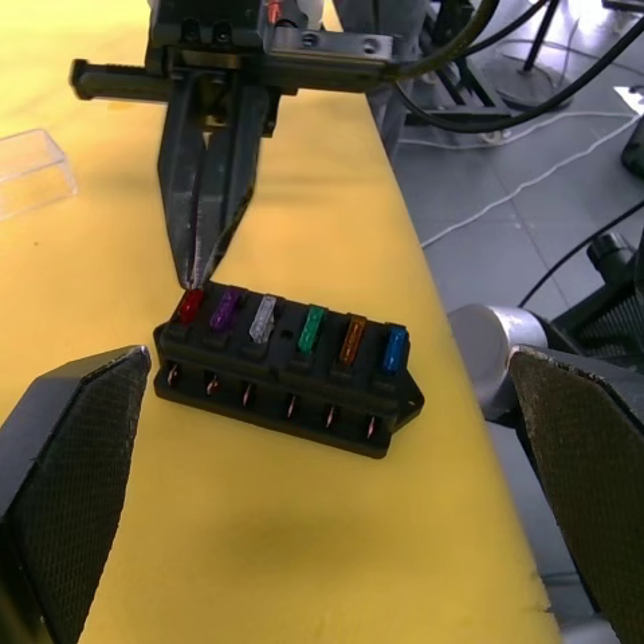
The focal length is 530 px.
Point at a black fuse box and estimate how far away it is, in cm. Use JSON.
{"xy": [322, 396], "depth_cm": 18.6}
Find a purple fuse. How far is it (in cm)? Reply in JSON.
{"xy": [223, 315], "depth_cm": 19.5}
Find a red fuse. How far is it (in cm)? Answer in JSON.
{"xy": [191, 302], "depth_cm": 19.8}
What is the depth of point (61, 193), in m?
0.29
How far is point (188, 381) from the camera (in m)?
0.20
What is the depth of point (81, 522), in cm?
7.0
